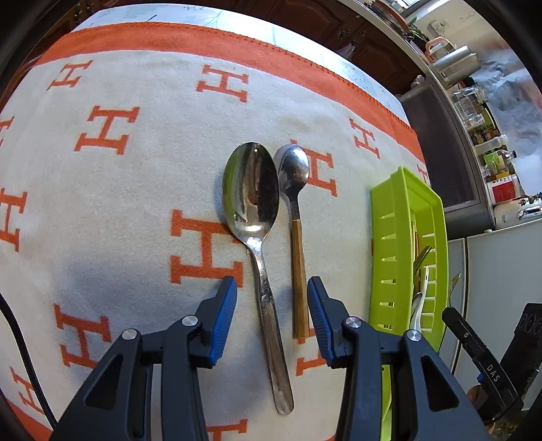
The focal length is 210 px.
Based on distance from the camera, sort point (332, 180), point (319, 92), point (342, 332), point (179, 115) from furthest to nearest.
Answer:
1. point (319, 92)
2. point (332, 180)
3. point (179, 115)
4. point (342, 332)

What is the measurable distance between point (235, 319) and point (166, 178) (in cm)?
10.0

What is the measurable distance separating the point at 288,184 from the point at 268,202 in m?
0.03

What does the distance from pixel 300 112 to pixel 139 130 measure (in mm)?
147

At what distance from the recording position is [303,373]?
0.14 meters

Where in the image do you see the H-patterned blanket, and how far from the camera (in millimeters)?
[118, 203], 104 millimeters

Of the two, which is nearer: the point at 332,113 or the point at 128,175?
the point at 128,175

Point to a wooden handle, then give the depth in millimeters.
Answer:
(298, 257), 144 millimeters

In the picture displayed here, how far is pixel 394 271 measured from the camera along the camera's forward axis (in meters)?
0.16

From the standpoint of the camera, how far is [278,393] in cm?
12.1

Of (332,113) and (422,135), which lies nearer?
(332,113)

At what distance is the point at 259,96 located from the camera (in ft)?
0.54

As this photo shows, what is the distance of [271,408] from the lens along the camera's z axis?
118mm

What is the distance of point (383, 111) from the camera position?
26.9 centimetres

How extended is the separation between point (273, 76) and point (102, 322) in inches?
10.24

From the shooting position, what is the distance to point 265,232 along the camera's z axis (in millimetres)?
132

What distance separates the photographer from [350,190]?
0.613ft

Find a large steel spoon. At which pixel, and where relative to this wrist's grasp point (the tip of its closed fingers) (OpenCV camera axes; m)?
(250, 189), offset (-0.011, -0.059, -0.008)

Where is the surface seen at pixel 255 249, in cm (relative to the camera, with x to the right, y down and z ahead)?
(-0.9, 1.2, 13.2)

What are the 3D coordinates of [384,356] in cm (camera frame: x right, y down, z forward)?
(4.6, 5.1, 6.3)
